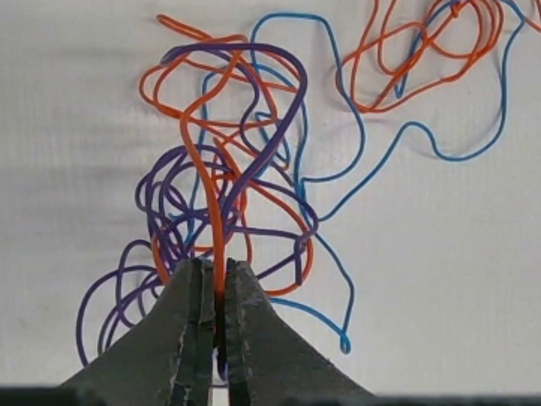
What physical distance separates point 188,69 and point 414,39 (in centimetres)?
11.2

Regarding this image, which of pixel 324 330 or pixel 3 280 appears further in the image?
pixel 324 330

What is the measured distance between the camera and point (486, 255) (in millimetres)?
348

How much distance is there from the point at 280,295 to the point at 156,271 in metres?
0.063

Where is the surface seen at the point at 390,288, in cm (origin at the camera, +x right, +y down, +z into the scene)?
(6.0, 4.3, 33.4)

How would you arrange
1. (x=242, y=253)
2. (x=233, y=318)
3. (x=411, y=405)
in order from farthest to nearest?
(x=242, y=253) → (x=233, y=318) → (x=411, y=405)

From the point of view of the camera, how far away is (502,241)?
35.0 cm

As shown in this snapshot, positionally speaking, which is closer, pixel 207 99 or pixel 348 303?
pixel 207 99

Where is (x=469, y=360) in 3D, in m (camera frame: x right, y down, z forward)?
(0.105, 0.083, 0.353)

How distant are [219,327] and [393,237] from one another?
232 mm

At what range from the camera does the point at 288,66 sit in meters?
0.301

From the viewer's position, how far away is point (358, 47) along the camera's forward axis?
30.1 cm

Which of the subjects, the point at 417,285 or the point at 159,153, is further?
the point at 417,285

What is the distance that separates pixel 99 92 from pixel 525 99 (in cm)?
21.5

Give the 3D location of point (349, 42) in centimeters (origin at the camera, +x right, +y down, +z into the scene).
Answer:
(3.7, -7.6, 31.0)

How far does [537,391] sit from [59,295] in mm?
264

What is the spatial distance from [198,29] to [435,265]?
0.168 meters

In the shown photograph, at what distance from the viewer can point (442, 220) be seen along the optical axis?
1.106ft

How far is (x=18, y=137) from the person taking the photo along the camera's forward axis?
270 mm

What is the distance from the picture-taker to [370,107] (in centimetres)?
31.4

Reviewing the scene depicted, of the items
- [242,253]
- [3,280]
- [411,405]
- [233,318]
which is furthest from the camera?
[242,253]

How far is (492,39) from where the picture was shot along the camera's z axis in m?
0.329

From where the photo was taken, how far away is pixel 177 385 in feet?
0.255
